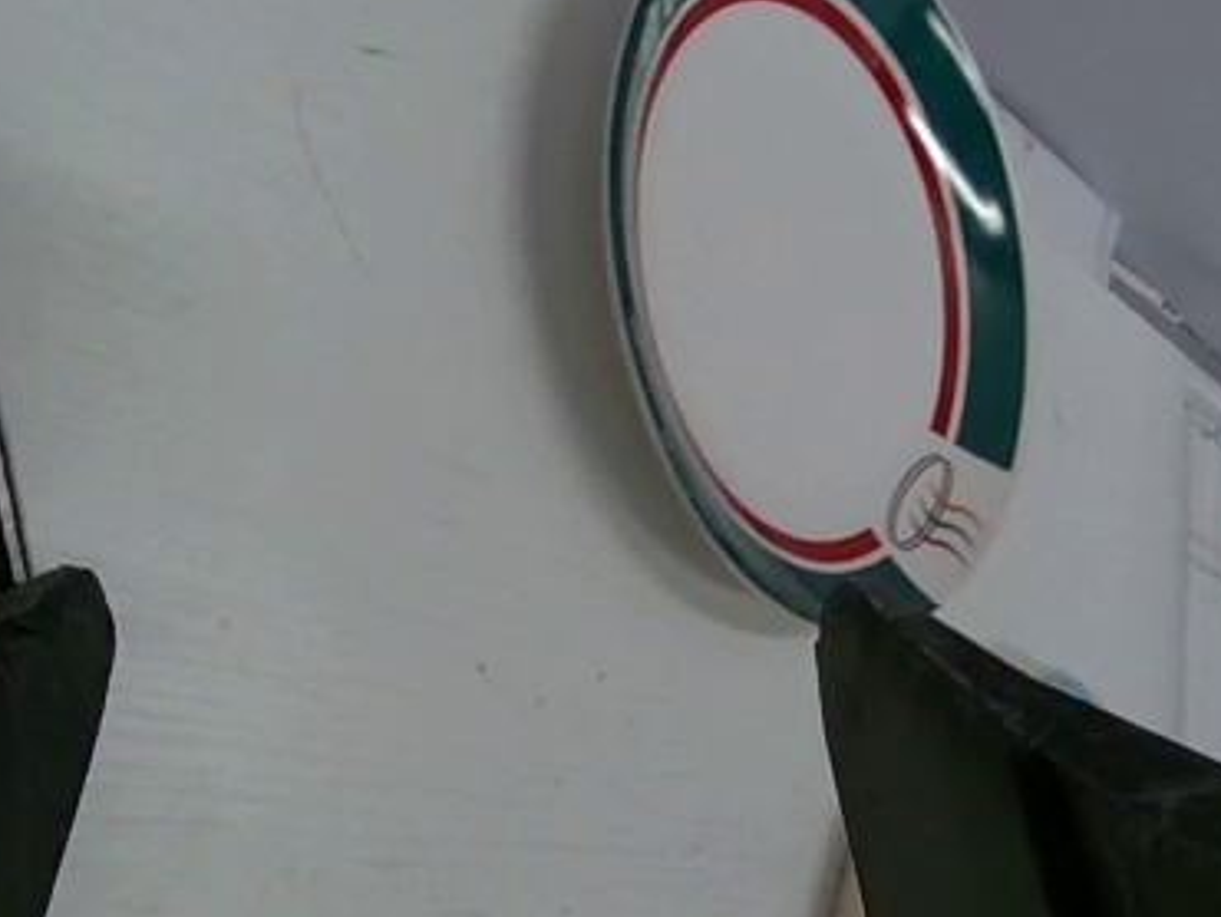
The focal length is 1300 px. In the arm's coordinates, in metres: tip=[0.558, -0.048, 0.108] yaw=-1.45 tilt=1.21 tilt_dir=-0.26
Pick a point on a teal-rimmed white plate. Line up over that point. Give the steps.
Teal-rimmed white plate: at (816, 272)
Going straight down, the gripper lands at: (81, 623)
Offset right in the picture ≈ 0.209 m
Offset up in the picture ≈ 0.105 m
Picture right, in the arm's axes = (cos(yaw), sin(yaw)) = (cos(-1.45), sin(-1.45)) = (0.121, -0.993)
Picture up, in the arm's axes = (-sin(yaw), cos(yaw)) = (0.993, 0.121)
Move = offset right · picture right + offset up · picture up = 0.209 · (0.121, -0.993) + 0.105 · (0.993, 0.121) = (0.130, -0.195) m
New position = tip + move = (0.558, -0.048) + (0.130, -0.195) = (0.688, -0.243) m
Length of the move = √(0.130² + (-0.195)²) = 0.234 m
Already lined up (within 0.02 m)? 0.234 ≥ 0.02, so no
